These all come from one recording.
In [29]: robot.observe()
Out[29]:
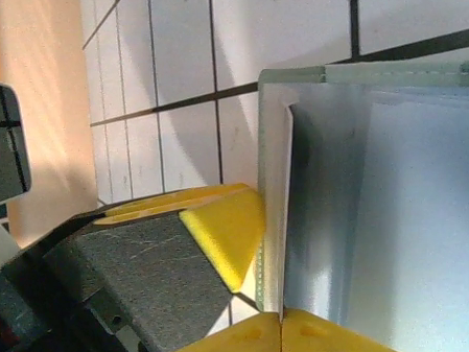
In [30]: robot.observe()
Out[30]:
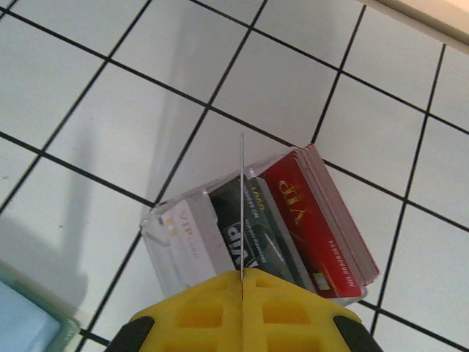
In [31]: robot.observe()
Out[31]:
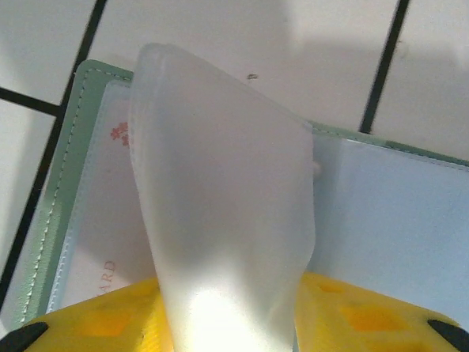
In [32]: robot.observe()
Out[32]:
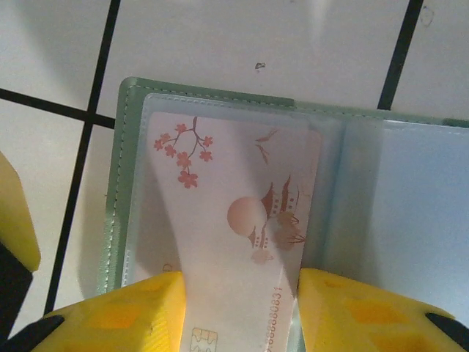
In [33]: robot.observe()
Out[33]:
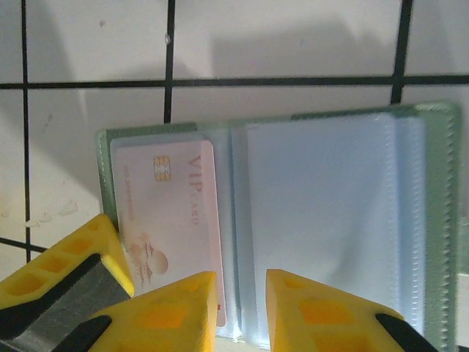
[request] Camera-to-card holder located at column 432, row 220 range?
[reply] 4 inches
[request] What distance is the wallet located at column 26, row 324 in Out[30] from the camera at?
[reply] 8 inches
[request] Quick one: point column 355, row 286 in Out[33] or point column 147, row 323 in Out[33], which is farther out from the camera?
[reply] point column 355, row 286 in Out[33]
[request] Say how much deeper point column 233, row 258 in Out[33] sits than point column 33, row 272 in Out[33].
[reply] 1 inch
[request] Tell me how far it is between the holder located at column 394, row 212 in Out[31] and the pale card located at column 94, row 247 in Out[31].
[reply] 4 inches
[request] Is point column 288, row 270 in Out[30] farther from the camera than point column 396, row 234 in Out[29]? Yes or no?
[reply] yes
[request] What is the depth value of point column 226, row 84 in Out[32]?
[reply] 4 inches
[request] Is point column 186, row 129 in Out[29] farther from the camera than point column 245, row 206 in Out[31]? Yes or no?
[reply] yes
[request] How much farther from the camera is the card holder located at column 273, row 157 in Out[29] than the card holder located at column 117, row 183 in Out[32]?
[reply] 2 inches
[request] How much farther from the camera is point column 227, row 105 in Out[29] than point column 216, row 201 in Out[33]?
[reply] 3 inches
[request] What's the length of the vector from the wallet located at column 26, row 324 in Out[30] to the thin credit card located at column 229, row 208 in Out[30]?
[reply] 6 inches
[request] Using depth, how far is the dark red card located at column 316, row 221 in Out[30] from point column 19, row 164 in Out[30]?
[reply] 9 inches
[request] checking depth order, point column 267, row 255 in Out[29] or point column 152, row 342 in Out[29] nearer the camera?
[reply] point column 152, row 342 in Out[29]
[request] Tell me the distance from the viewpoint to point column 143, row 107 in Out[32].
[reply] 4 inches
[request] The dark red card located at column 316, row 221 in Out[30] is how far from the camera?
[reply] 7 inches
